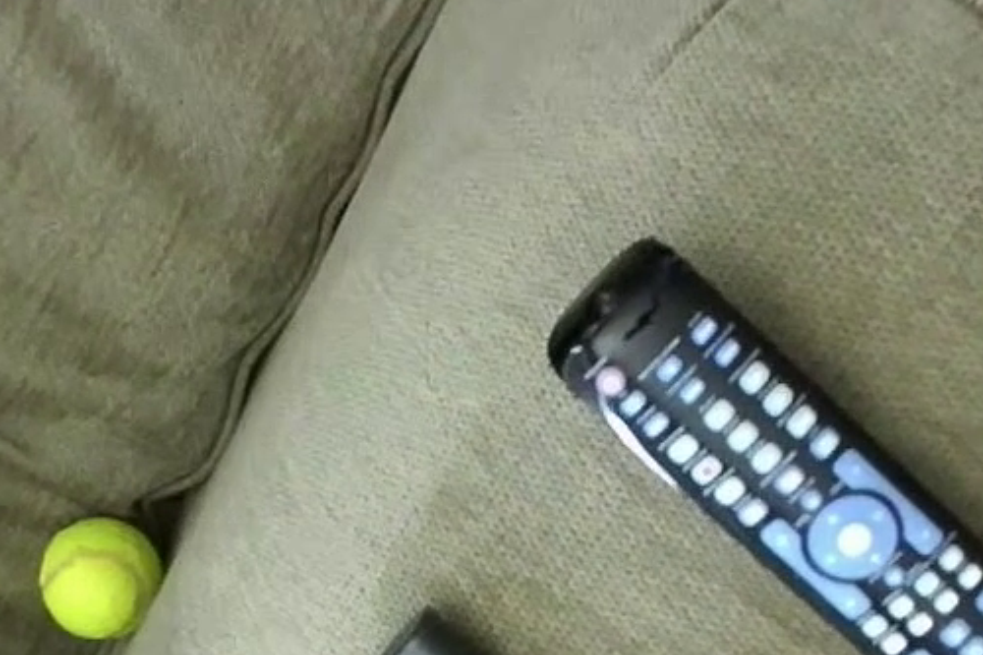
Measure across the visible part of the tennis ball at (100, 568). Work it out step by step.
Actual size ≈ 6.6 cm
Edges: (64, 630), (128, 523)
Size in pixels = √((128 − 64)² + (630 − 523)²) = 125 px
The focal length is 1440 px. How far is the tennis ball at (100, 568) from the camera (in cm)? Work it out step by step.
Distance = focal length × actual size ÷ size in pixels = 1440 × 6.6 ÷ 125 = 76.0 cm
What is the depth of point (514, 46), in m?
0.535
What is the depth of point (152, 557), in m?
0.770
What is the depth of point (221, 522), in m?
0.595
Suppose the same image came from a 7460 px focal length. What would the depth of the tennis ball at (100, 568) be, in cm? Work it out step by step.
Distance = focal length × actual size ÷ size in pixels = 7460 × 6.6 ÷ 125 = 393.9 cm
